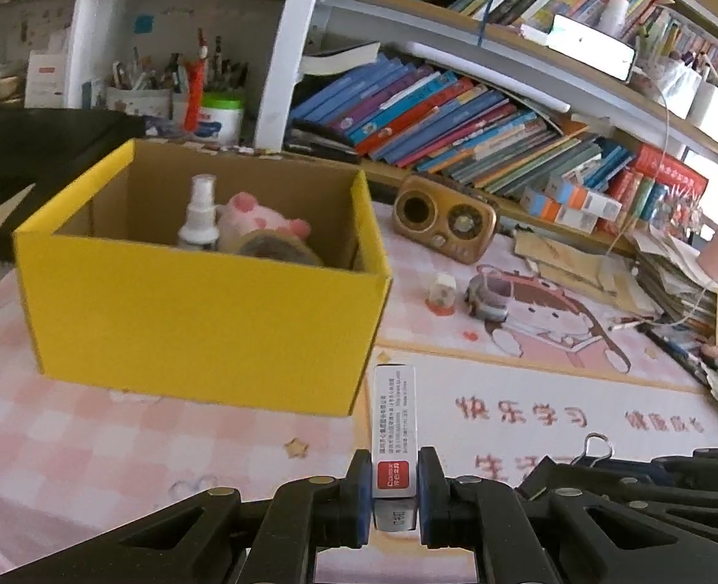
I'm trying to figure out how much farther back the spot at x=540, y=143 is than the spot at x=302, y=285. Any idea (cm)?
50.8 cm behind.
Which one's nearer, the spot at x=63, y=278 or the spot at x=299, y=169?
The spot at x=63, y=278 is nearer the lens.
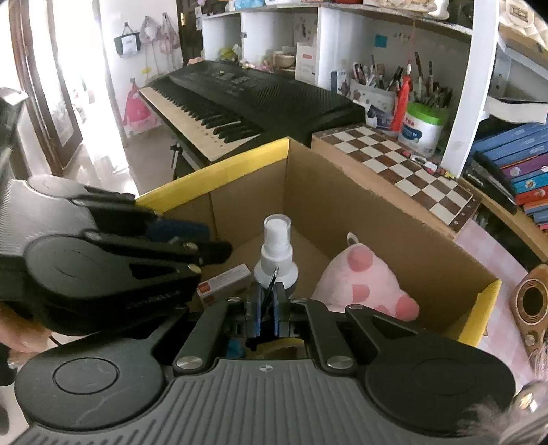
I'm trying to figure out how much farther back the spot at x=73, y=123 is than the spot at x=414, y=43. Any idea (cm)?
178.3 cm behind.
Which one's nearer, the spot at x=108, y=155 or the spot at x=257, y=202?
The spot at x=257, y=202 is nearer the lens.
